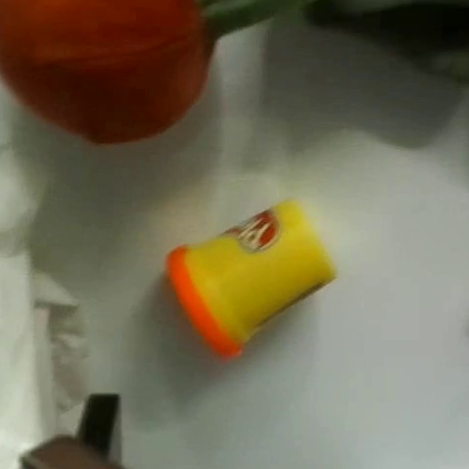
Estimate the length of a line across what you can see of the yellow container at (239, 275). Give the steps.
Real span ≈ 5.7 cm
Opposite edges: (186, 312), (318, 240)
Span in the image = √((318 - 186)² + (312 - 240)²) = 150 px
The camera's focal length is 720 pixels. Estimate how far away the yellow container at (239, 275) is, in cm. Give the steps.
Depth = focal length · real span / span in the image = 720 · 5.7 / 150 = 27.4 cm
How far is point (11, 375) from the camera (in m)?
0.214
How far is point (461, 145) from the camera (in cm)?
28.5
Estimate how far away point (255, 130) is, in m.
0.283
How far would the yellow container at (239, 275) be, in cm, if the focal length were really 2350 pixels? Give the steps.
Depth = focal length · real span / span in the image = 2350 · 5.7 / 150 = 89.3 cm
